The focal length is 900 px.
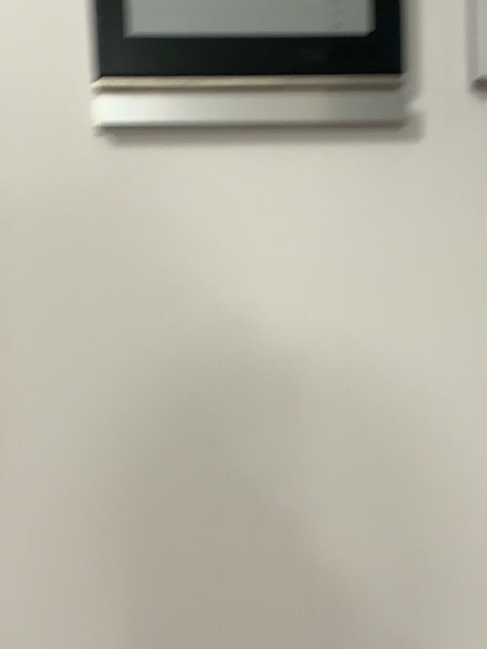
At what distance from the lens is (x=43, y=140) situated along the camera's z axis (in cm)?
59

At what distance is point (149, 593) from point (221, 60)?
37cm

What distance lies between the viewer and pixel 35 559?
0.62m

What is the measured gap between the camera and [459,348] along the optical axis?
64cm

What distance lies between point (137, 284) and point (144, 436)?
0.10m

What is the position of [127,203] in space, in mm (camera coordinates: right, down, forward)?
(-77, -81, 603)

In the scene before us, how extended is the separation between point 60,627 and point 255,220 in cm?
31

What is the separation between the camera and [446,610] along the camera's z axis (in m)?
0.66

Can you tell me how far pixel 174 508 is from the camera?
628 millimetres

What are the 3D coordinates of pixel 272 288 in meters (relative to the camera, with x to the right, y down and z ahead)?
(0.02, -0.02, 0.62)

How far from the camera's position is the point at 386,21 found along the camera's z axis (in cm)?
61

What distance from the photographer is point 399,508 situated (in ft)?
2.13

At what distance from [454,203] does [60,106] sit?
11.0 inches

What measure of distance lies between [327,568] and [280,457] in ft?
0.28

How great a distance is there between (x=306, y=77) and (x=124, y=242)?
166mm

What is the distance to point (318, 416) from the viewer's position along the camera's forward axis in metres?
0.64

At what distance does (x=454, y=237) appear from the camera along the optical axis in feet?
2.08

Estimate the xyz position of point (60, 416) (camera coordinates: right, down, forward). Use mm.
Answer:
(-123, 61, 610)
